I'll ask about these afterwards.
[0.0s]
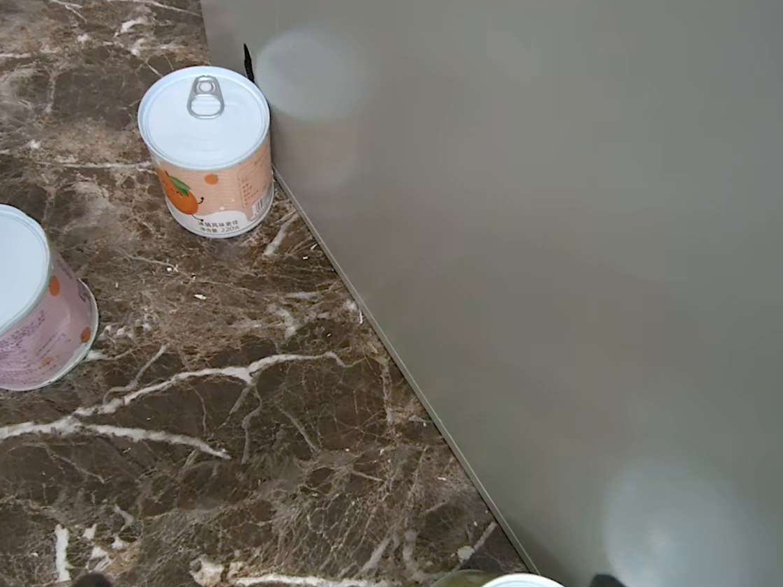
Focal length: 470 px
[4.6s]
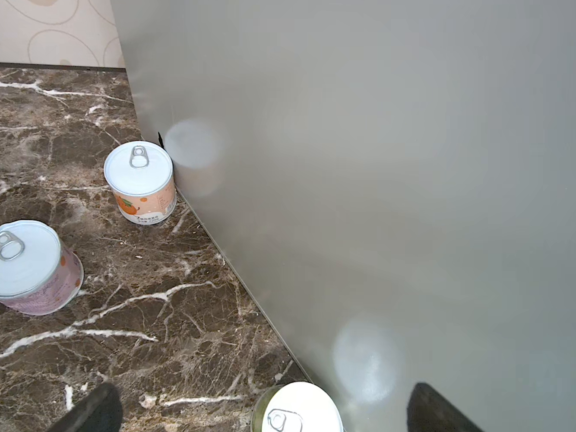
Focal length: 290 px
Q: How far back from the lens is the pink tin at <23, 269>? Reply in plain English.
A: The distance from the camera to the pink tin at <23, 269> is 27.2 centimetres.
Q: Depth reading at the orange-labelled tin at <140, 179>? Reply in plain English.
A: Seen from the camera, the orange-labelled tin at <140, 179> lies at a depth of 33.5 centimetres.
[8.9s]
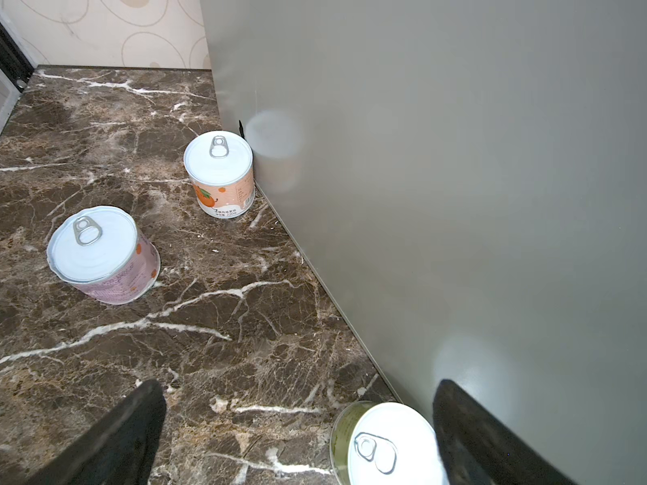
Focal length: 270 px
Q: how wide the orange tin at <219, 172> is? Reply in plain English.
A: A grasp on the orange tin at <219, 172> requires a jaw opening of about 6.7 centimetres.
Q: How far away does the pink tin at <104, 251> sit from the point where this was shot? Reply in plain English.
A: The photo places the pink tin at <104, 251> at a depth of 24.8 centimetres.
